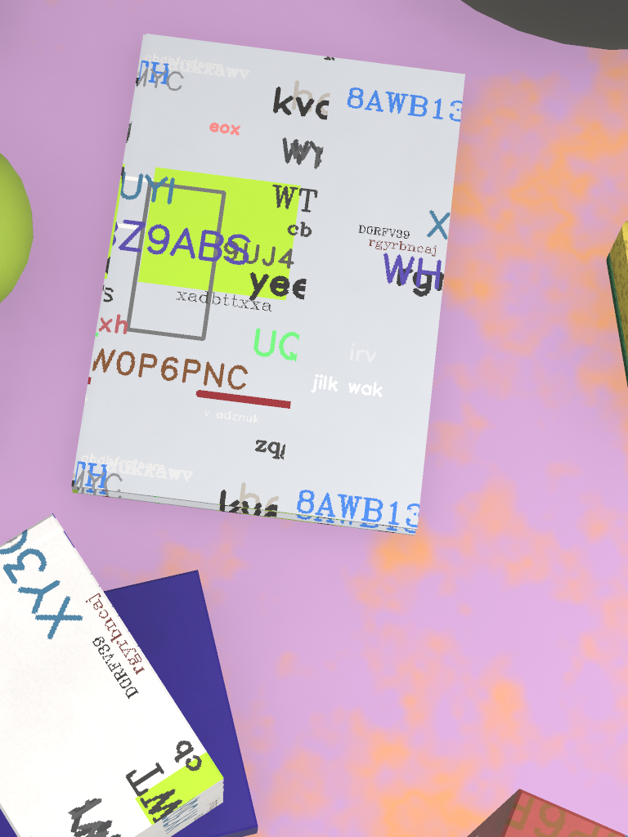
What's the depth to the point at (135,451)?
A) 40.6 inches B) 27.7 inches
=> B)
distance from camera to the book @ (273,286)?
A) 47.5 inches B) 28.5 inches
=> B)
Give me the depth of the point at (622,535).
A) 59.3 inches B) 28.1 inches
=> B)
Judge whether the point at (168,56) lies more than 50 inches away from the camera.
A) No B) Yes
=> A)
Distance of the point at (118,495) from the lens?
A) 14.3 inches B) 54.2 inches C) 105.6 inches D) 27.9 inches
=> D)
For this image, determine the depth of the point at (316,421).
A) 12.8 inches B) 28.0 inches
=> B)
